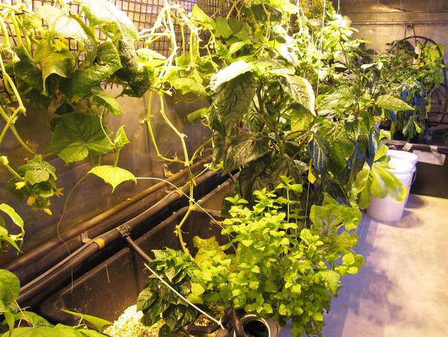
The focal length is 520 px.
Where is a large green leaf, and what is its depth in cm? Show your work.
Location: (78, 137)
Edges: (49, 141), (105, 135)
Size in the image = √((105 − 49)² + (141 − 135)²) = 56 px
Physical size ≈ 15.4 cm
Depth = focal length × physical size ÷ size in the image = 520 × 15.4 ÷ 56 = 143.0 cm
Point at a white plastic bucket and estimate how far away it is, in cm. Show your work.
Location: (388, 202)
Edges: (381, 220), (407, 161)
Size in the image = √((407 − 381)² + (220 − 161)²) = 64 px
Physical size ≈ 37.9 cm
Depth = focal length × physical size ÷ size in the image = 520 × 37.9 ÷ 64 = 307.9 cm
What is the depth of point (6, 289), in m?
1.02
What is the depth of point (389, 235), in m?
2.87
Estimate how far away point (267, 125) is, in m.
1.80
